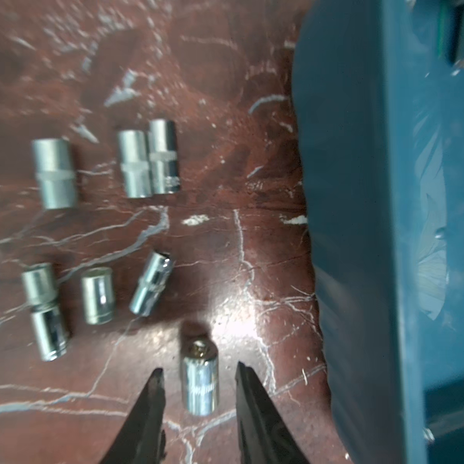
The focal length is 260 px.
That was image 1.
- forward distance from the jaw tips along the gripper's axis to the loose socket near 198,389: 1.3 cm.
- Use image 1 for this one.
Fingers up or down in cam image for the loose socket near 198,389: Down.
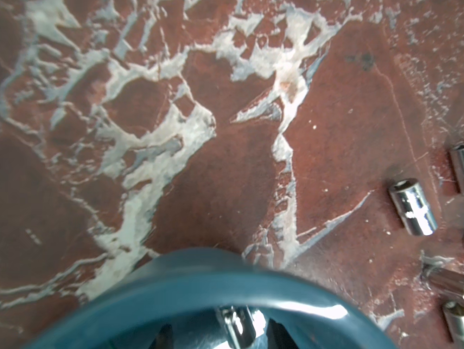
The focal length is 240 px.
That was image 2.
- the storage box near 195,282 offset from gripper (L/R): Left: 0.5 cm.
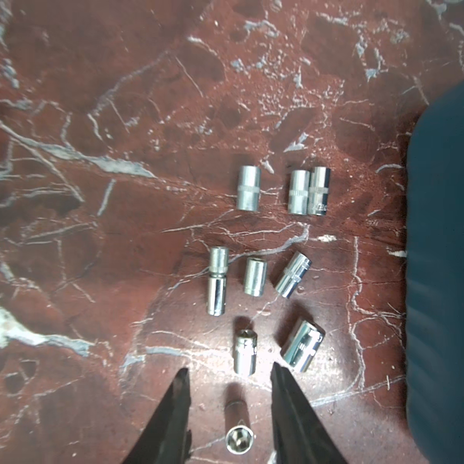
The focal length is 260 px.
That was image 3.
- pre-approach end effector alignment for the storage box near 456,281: Right: 10.0 cm, up: 1.7 cm.
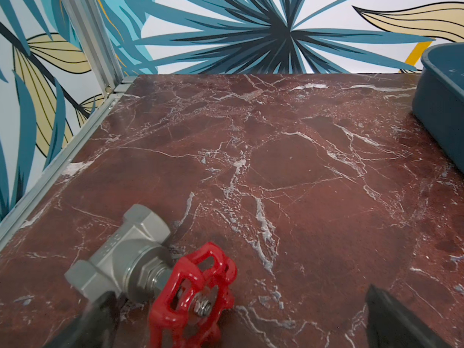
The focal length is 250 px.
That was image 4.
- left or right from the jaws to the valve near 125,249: Left.
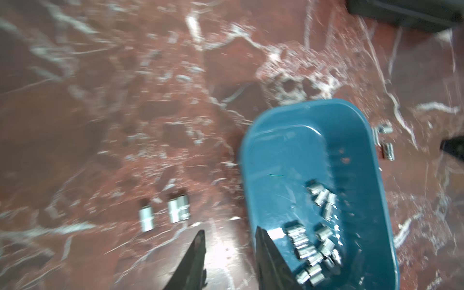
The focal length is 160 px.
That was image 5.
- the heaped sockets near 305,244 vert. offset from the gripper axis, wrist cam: Down: 12.9 cm.
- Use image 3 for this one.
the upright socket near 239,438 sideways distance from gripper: Right: 0.4 cm.
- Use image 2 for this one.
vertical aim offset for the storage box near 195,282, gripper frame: Up: 5.7 cm.
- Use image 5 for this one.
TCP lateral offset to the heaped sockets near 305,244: Right: 10.1 cm.
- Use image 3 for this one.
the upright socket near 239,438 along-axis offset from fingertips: 1.9 cm.
